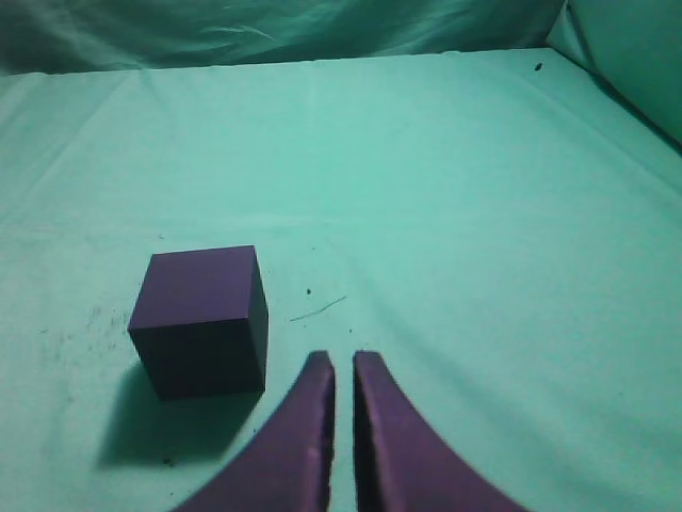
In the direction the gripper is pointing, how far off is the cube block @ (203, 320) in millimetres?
~105 millimeters
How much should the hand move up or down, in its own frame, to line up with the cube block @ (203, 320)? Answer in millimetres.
61 millimeters down
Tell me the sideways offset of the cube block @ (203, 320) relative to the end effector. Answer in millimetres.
60 millimeters left
